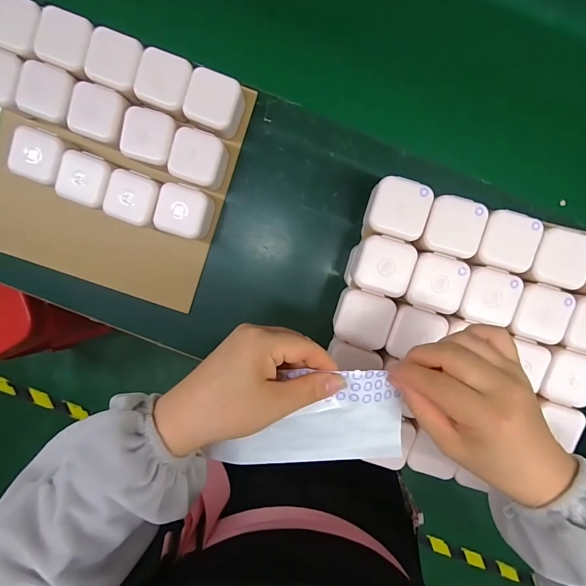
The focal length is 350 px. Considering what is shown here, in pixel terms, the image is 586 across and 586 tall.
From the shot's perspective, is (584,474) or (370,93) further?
(370,93)

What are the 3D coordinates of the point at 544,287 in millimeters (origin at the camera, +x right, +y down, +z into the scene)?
(250, -6, 351)

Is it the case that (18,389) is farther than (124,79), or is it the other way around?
(18,389)

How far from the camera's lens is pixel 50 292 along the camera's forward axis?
0.493 m

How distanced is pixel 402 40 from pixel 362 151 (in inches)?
6.23

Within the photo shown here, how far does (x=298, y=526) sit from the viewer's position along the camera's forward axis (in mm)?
352

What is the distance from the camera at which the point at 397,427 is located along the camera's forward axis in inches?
11.33

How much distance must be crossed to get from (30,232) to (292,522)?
19.21 inches

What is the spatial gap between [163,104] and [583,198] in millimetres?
500

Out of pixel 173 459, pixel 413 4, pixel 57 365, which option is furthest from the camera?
pixel 57 365

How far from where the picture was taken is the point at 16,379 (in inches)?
47.07

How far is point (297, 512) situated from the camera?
1.177ft

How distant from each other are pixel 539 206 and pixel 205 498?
19.54 inches

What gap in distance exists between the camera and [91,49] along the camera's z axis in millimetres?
366

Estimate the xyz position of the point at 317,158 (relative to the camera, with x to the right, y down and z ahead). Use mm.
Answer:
(30, -161, 422)

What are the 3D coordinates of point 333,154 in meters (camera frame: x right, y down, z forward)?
(0.049, -0.166, 0.424)

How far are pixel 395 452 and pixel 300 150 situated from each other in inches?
13.26

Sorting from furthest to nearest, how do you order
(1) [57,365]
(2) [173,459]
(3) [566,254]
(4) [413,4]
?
1. (1) [57,365]
2. (4) [413,4]
3. (3) [566,254]
4. (2) [173,459]

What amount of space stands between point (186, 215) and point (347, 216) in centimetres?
19.2

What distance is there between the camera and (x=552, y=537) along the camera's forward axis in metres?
0.220

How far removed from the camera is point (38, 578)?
0.202m

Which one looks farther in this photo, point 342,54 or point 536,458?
point 342,54

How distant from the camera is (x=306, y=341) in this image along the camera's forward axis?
10.05 inches
